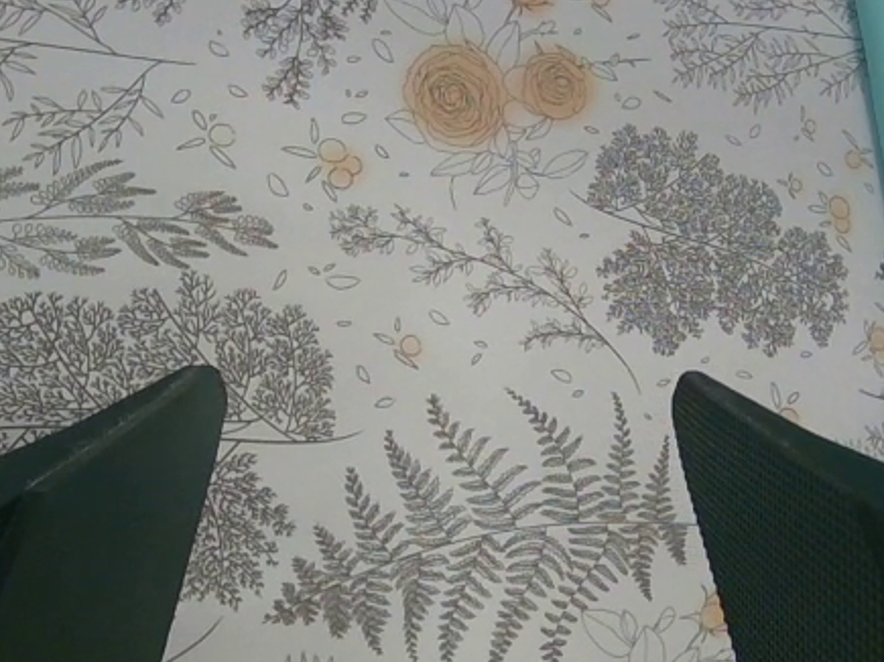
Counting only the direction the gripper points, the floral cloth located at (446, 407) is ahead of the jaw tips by 7 cm.
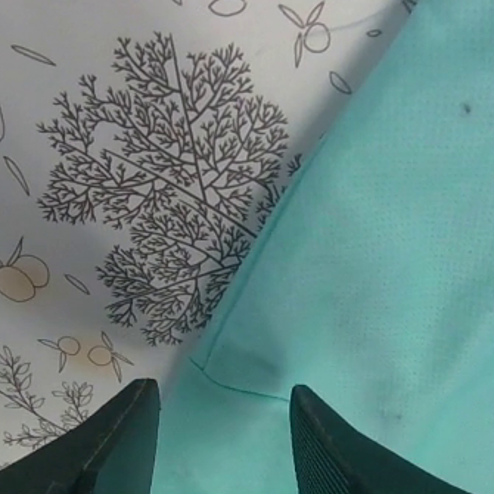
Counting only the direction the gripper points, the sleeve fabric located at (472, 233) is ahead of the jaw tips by 3 cm.
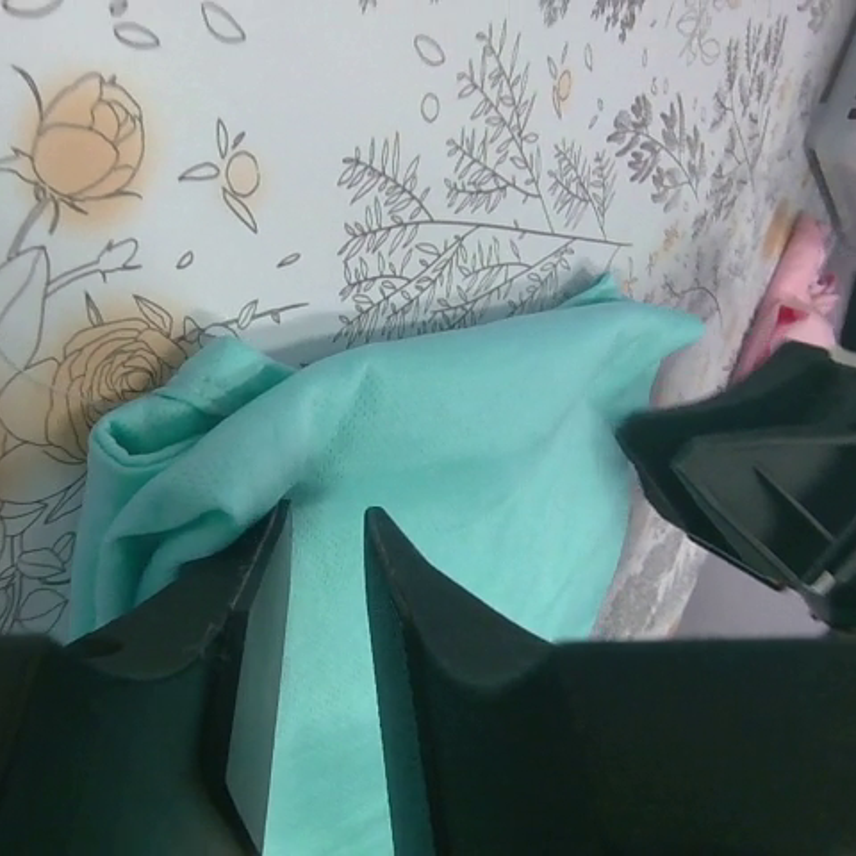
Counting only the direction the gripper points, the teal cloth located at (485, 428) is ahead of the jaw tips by 4 cm.
